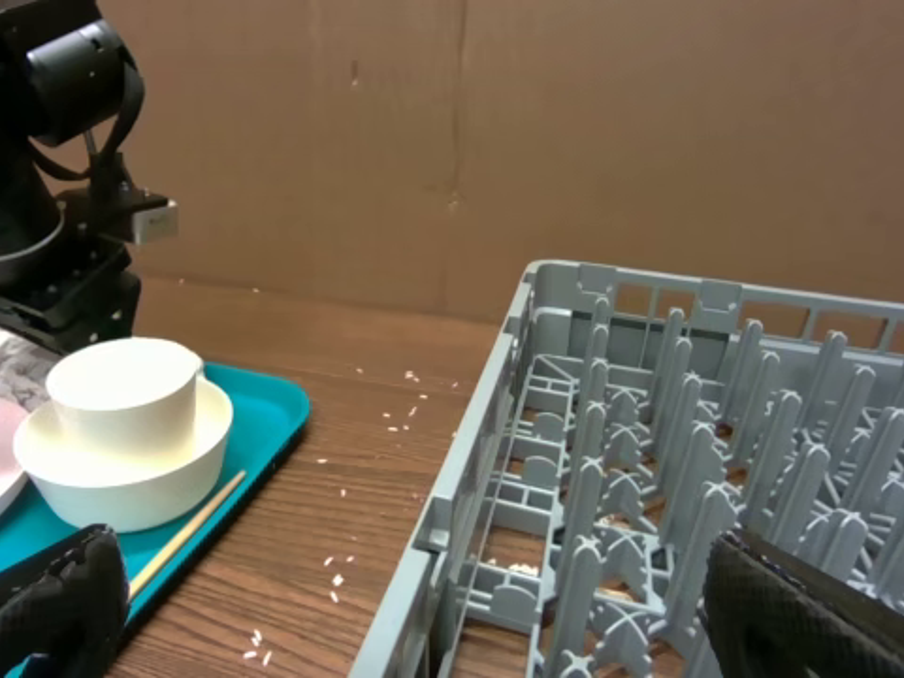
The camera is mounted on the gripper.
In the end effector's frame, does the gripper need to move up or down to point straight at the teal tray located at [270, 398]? Down
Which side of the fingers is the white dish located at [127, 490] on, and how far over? Left by 15.0cm
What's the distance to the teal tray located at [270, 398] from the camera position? 47.6cm
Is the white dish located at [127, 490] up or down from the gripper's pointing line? Down
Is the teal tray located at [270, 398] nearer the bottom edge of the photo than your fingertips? No
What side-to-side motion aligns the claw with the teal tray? Left by 11.3cm
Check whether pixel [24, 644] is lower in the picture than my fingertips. Yes
